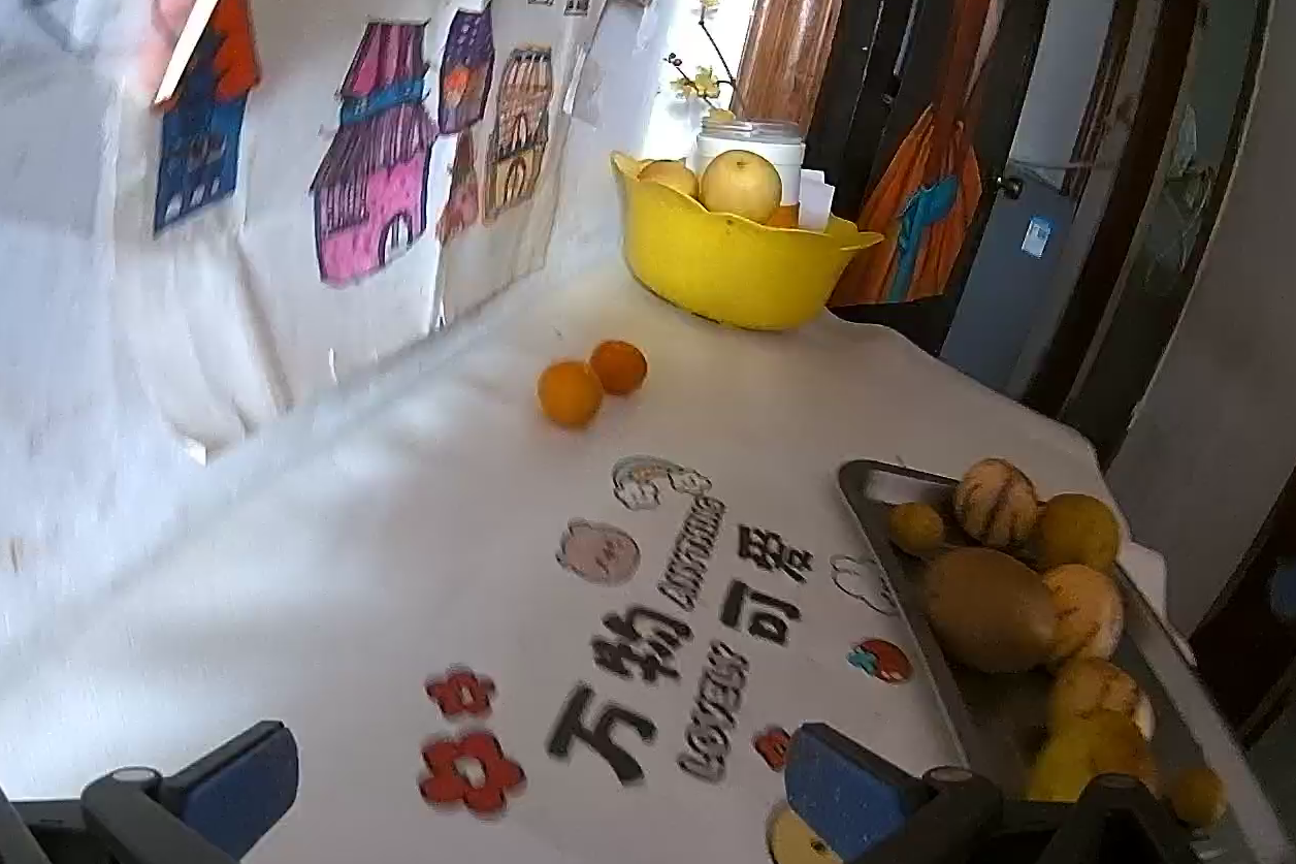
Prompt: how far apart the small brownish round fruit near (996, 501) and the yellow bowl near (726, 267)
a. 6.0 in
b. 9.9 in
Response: b. 9.9 in

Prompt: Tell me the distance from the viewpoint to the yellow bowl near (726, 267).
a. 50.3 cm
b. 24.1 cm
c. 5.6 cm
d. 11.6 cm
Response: a. 50.3 cm

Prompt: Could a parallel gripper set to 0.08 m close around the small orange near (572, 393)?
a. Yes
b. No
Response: a. Yes

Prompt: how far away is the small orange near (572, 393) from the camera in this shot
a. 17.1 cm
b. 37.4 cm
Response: b. 37.4 cm

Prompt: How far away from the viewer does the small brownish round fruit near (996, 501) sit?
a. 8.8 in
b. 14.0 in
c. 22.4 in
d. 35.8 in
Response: b. 14.0 in

